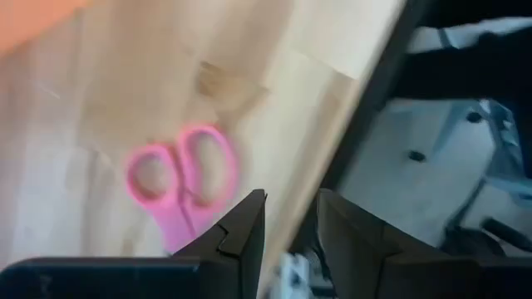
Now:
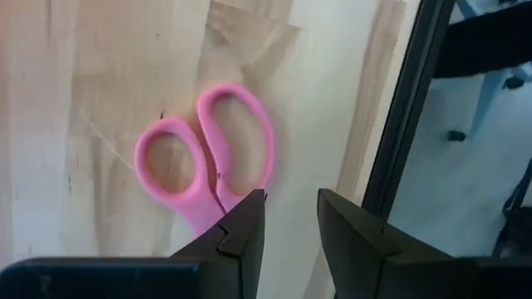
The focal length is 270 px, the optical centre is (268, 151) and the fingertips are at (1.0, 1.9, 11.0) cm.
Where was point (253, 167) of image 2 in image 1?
[215, 187]
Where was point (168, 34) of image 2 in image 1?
[163, 83]
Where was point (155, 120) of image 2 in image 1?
[145, 144]
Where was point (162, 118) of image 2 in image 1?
[150, 144]
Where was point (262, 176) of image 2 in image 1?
[222, 195]
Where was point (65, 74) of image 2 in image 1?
[76, 102]
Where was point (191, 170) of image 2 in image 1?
[167, 185]
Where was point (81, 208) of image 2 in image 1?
[75, 206]
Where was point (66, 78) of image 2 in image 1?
[77, 105]
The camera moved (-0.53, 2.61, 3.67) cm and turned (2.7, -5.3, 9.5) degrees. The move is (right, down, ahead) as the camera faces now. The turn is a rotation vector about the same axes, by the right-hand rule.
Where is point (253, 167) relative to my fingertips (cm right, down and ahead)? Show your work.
In image 1: (215, 187)
Lens distortion: small
With the camera's turn undone = (215, 187) rotated by (-2.7, 5.3, -9.5) degrees = (248, 206)
Shift in y = 206 - 167 = 39 px
Pixels from centre = 206 - 151 = 55 px
Depth = (focal length * move down - pixels from centre * move ahead) / shift = (270 * 2.61 - 55 * 3.67) / 39 = (704.7 - 201.85) / 39 = 502.85 / 39 = 12.9 cm
Right of the camera = (x - centre x) * depth / focal length = (253 - 268) * 12.9 / 270 = -0.7 cm
Down from the camera = (y - centre y) * depth / focal length = (167 - 151) * 12.9 / 270 = 0.8 cm
From the fingertips = (right, down, depth) - fingertips = (-0.7, 0.8, 12.9) - (1.0, 1.9, 11.0) = (-1.7, -1.1, 1.9) cm
Between the fingers? no
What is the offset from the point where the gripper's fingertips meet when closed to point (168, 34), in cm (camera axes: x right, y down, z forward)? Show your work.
In image 1: (163, 83)
Lens distortion: small
With the camera's turn undone = (163, 83) rotated by (-2.7, 5.3, -9.5) degrees = (183, 114)
Shift in y = 114 - 34 = 80 px
Pixels from centre = 114 - 151 = -37 px
Depth = (focal length * move down - pixels from centre * move ahead) / shift = (270 * 2.61 - (-37) * 3.67) / 80 = (704.7 - (-135.79)) / 80 = 840.49 / 80 = 10.5 cm
Right of the camera = (x - centre x) * depth / focal length = (168 - 268) * 10.5 / 270 = -3.9 cm
Down from the camera = (y - centre y) * depth / focal length = (34 - 151) * 10.5 / 270 = -4.5 cm
From the fingertips = (right, down, depth) - fingertips = (-3.9, -4.5, 10.5) - (1.0, 1.9, 11.0) = (-4.9, -6.4, -0.5) cm
Between the fingers? no
